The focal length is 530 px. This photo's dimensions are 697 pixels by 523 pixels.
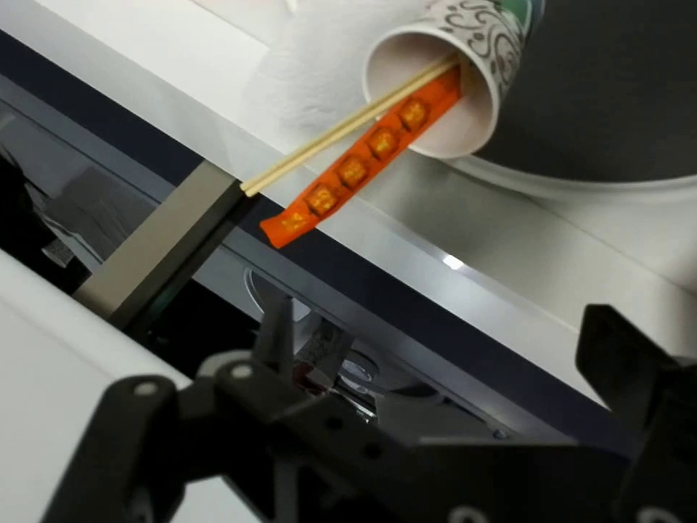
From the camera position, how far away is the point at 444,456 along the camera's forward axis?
0.088 metres

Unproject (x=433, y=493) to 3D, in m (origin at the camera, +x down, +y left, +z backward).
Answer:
(0.032, -0.012, -0.073)

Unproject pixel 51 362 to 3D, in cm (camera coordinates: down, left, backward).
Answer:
(7.5, 22.1, -39.0)

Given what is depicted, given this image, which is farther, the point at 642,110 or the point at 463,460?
the point at 642,110

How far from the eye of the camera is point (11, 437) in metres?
0.365

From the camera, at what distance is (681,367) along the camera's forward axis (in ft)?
0.402

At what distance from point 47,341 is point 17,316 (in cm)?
3.5

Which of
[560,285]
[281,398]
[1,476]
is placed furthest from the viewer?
[560,285]

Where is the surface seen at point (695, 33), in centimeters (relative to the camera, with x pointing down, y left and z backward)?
(-12.9, -19.6, -30.8)

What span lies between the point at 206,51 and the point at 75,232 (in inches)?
27.60

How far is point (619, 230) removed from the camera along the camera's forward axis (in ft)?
1.452

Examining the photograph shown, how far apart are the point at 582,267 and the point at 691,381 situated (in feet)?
1.195

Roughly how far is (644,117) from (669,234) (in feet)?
0.356

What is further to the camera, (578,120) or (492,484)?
(578,120)

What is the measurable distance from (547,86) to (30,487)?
448mm

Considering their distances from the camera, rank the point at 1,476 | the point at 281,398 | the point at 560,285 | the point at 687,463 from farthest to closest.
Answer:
the point at 560,285, the point at 1,476, the point at 281,398, the point at 687,463

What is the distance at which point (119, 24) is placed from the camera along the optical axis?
0.498m

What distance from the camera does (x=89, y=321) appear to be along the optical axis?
410 mm

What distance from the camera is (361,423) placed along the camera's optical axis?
3.63 inches

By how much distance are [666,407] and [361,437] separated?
57mm

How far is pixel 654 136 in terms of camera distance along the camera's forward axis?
0.364 m

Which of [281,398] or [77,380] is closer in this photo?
[281,398]

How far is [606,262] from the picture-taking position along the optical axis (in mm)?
460
